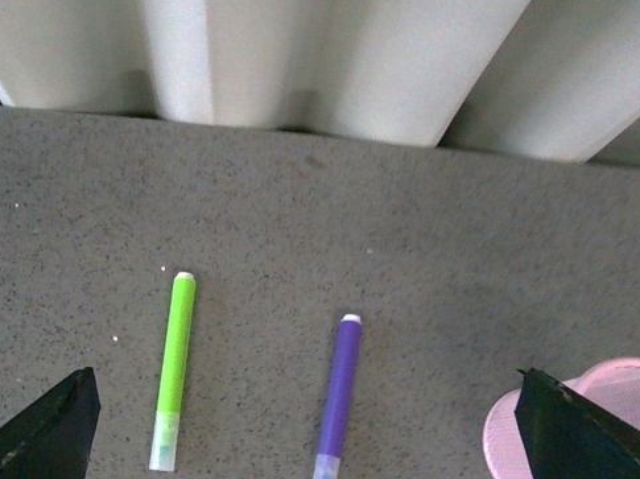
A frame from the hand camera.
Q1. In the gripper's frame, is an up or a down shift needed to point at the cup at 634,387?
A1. down

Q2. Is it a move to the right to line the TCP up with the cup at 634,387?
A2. yes

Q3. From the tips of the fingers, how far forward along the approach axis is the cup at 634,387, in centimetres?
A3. 12.5

